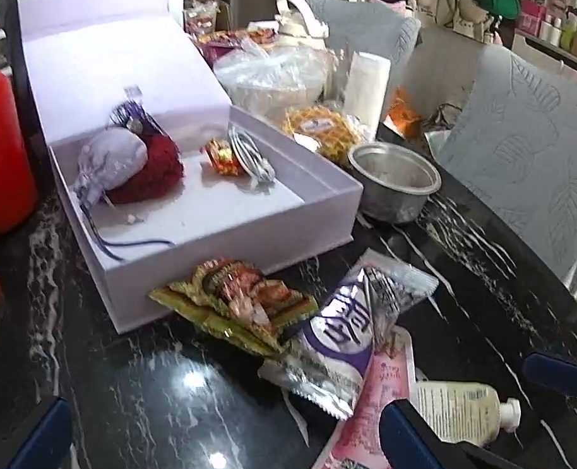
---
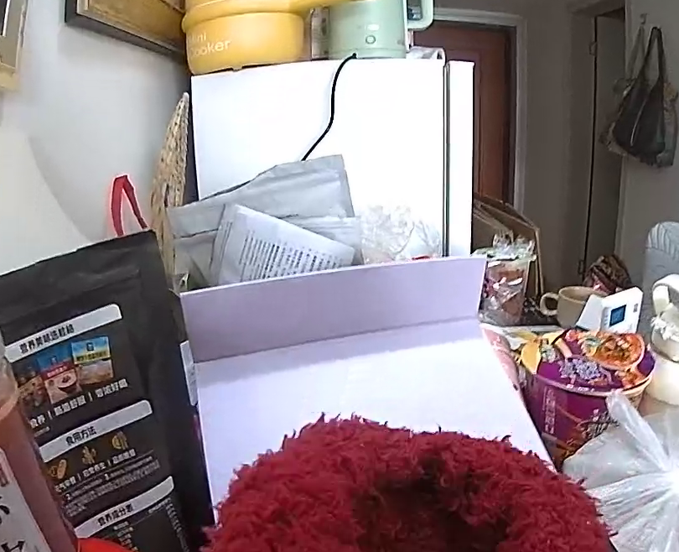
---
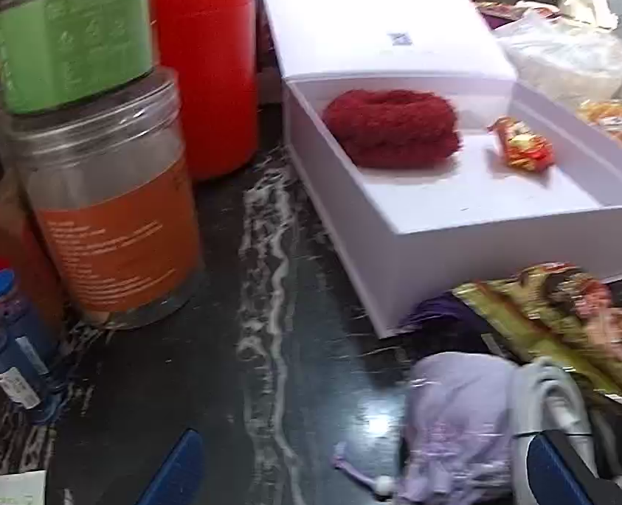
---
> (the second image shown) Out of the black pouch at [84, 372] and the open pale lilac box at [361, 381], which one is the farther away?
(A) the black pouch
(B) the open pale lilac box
B
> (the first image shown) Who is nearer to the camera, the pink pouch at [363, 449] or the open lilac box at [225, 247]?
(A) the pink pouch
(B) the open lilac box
A
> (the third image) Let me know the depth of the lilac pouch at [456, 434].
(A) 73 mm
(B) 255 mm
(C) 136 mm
C
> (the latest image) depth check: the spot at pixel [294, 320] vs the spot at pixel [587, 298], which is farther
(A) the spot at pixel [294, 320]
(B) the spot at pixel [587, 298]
A
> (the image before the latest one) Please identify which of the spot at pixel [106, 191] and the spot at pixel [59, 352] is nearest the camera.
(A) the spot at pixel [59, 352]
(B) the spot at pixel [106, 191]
A
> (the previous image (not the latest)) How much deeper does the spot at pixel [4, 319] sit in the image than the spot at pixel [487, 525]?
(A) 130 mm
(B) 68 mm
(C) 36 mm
A
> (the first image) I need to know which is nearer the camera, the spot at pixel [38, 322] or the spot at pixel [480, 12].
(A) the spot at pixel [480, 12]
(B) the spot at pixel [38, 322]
B
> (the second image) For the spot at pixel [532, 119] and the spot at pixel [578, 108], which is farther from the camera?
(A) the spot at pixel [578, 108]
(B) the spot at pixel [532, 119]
B
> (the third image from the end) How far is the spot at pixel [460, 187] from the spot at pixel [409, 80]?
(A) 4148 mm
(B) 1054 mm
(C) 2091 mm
C
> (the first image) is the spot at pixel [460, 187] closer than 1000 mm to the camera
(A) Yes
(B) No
A
